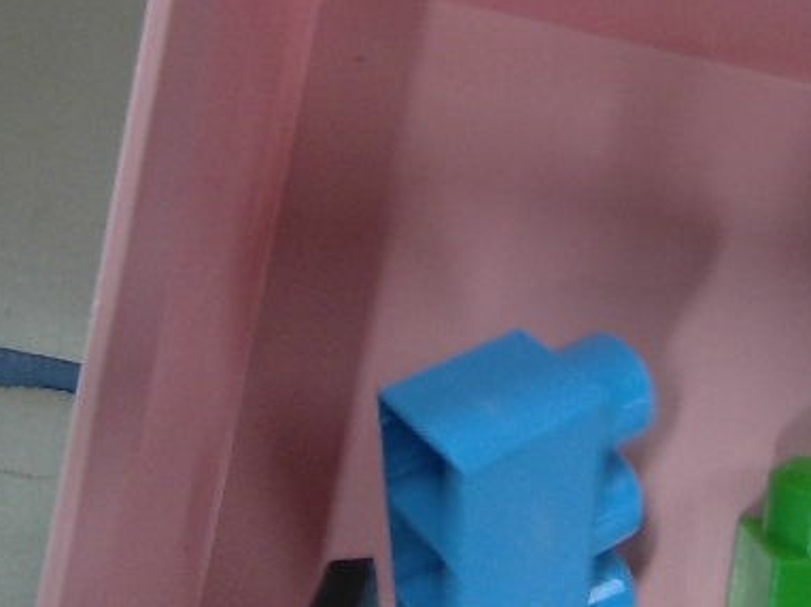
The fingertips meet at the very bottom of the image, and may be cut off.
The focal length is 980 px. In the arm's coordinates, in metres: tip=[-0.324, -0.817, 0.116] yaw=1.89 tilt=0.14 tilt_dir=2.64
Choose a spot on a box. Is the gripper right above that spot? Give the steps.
Box: pixel (476, 85)
Spot straight below the gripper: (572, 503)
Error right in the image ~ -0.016 m
Error up in the image ~ 0.098 m
Image right, in the arm's axes = (cos(yaw), sin(yaw)) = (cos(1.89), sin(1.89)) = (-0.314, 0.949)
Image up, in the arm's axes = (-sin(yaw), cos(yaw)) = (-0.949, -0.314)
Move = error right * image right + error up * image up = -0.016 * (-0.314, 0.949) + 0.098 * (-0.949, -0.314) = (-0.088, -0.046) m
New position = tip + move = (-0.324, -0.817) + (-0.088, -0.046) = (-0.412, -0.863) m
Distance to move = sqrt((-0.088)**2 + (-0.046)**2) = 0.099 m
Lined up (within 0.02 m)? 0.099 >= 0.02, so no
